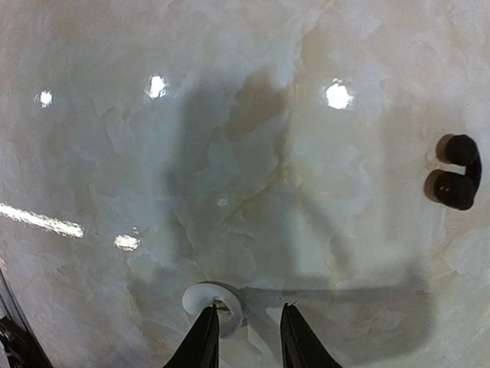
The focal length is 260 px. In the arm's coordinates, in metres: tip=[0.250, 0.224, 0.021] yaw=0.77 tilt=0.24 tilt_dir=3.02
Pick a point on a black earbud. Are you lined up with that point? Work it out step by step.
Black earbud: at (455, 189)
Where the gripper would land: (253, 297)
Offset right in the picture ≈ 0.074 m
Offset up in the picture ≈ 0.052 m
Picture right, in the arm's axes = (cos(yaw), sin(yaw)) = (cos(0.77), sin(0.77)) = (0.718, 0.696)
Picture up, in the arm's axes = (-sin(yaw), cos(yaw)) = (-0.696, 0.718)
Move = offset right * picture right + offset up * picture up = 0.074 * (0.718, 0.696) + 0.052 * (-0.696, 0.718) = (0.017, 0.089) m
Target = tip + move = (0.250, 0.224) + (0.017, 0.089) = (0.267, 0.313) m
Length of the move = sqrt(0.017^2 + 0.089^2) = 0.091 m
Lined up (within 0.02 m)? 0.091 >= 0.02, so no
